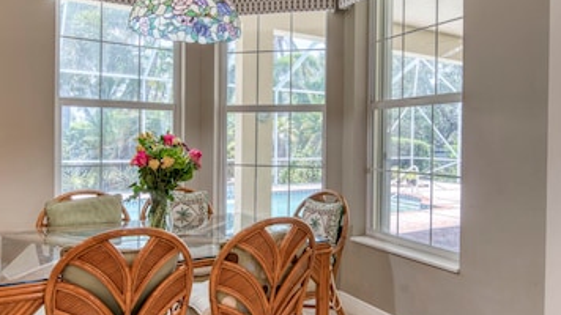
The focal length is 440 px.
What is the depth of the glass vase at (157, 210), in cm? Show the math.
Opposite edges: (160, 191), (156, 228)
Actual span ~ 18.6 cm
Span in the image = sqrt((160 - 156)**2 + (228 - 191)**2) = 37 px
Distance from the camera = focal length * actual span / span in the image = 440 * 18.6 / 37 = 221.2 cm
